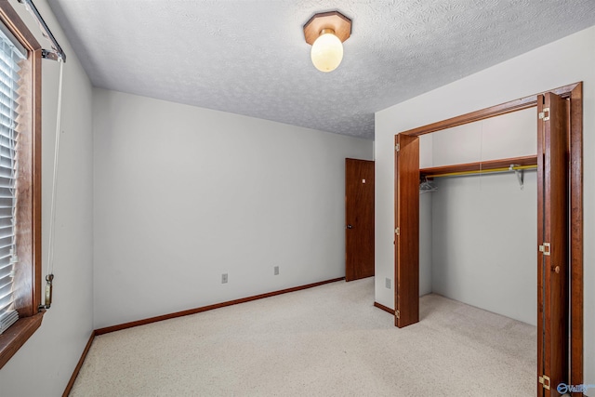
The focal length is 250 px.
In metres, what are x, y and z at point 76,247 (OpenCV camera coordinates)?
(-1.71, 0.38, 1.96)

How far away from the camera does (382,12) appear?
1.48 metres

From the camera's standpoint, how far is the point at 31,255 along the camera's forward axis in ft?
4.09

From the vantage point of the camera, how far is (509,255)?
2.82 m

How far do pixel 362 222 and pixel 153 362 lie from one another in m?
3.37

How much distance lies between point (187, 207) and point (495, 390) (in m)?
3.20

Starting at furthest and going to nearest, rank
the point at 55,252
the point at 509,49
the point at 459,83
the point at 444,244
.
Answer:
the point at 444,244 > the point at 459,83 > the point at 509,49 > the point at 55,252

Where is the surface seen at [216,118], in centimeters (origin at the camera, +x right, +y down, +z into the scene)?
(-101, -100, 315)

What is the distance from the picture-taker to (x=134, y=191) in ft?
8.87

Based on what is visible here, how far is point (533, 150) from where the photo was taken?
2566 mm

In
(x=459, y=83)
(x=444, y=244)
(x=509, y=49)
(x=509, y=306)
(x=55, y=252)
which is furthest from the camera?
(x=444, y=244)

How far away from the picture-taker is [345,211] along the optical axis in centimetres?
425

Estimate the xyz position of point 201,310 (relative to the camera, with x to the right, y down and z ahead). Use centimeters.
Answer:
(-116, 134, 304)

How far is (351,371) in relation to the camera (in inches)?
77.6

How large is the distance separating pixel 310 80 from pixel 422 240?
8.53 ft

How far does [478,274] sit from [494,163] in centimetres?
138

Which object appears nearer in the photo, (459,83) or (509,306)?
(459,83)

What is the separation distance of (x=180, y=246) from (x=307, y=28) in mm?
2553

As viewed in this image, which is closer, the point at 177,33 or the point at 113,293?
the point at 177,33

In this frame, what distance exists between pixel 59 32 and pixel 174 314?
271cm

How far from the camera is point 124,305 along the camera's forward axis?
264 centimetres

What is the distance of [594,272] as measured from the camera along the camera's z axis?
162 centimetres
